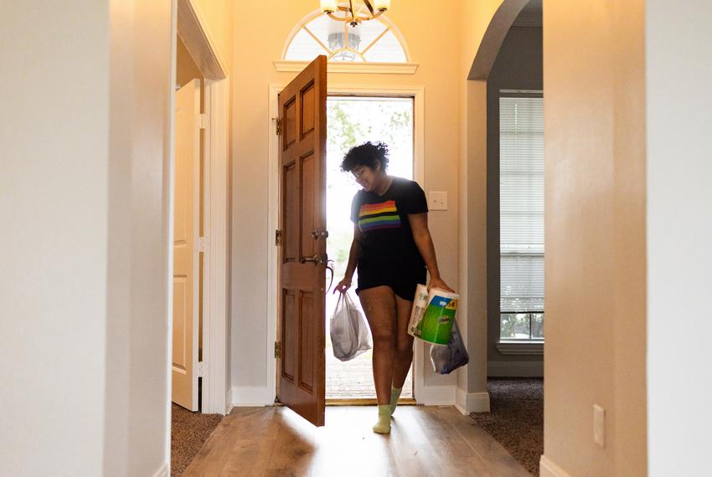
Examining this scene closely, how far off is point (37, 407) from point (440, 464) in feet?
5.75

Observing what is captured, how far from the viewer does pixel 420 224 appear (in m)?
3.54

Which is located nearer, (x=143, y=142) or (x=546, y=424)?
(x=143, y=142)

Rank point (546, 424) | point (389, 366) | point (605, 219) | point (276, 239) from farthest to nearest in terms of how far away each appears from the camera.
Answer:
point (276, 239), point (389, 366), point (546, 424), point (605, 219)

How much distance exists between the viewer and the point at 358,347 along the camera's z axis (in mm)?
3715

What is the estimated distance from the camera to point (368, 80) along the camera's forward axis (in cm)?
424

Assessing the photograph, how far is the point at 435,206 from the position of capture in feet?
13.7

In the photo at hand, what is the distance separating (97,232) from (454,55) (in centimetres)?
313

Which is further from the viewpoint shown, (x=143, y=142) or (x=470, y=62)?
(x=470, y=62)

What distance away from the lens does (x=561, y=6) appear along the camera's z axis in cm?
243

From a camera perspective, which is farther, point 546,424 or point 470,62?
point 470,62

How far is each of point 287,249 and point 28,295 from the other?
2330 millimetres

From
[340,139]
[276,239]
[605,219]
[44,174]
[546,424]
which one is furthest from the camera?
[340,139]

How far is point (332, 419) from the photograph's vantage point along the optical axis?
12.4ft

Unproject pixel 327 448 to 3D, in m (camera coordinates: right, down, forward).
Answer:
(-0.14, 1.00, 3.14)

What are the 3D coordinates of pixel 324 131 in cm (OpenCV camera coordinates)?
(-16, -56, 344)

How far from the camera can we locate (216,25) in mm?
3543

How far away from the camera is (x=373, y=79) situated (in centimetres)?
424

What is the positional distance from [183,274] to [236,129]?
0.98 m

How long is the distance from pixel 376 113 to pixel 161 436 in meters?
7.43

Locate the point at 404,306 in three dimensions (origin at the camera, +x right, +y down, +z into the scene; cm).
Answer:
(26, 37, 354)

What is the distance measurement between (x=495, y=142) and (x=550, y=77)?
8.66 feet

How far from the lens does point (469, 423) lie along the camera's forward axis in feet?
12.0
